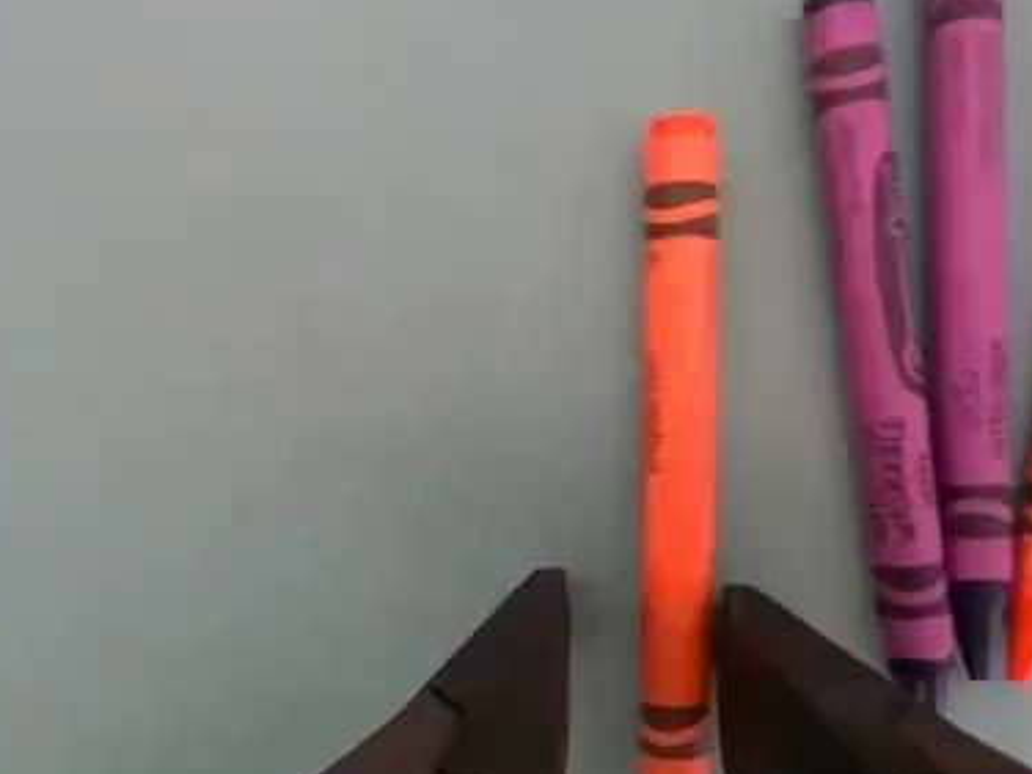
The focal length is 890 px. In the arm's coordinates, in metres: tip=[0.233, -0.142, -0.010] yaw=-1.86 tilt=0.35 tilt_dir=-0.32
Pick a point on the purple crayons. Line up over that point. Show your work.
Purple crayons: at (901, 304)
Spot straight below the gripper: (639, 621)
Error right in the image ≈ 0.027 m
Error up in the image ≈ 0.037 m
Image right, in the arm's axes = (cos(yaw), sin(yaw)) = (cos(-1.86), sin(-1.86)) = (-0.285, -0.958)
Image up, in the arm's axes = (-sin(yaw), cos(yaw)) = (0.958, -0.285)
Move = error right × image right + error up × image up = 0.027 × (-0.285, -0.958) + 0.037 × (0.958, -0.285) = (0.028, -0.036) m
Goal = tip + move = (0.233, -0.142) + (0.028, -0.036) = (0.261, -0.178) m
Distance to move = √(0.028² + (-0.036)²) = 0.046 m
Lined up before the move (within 0.02 m)? 0.046 ≥ 0.02, so no
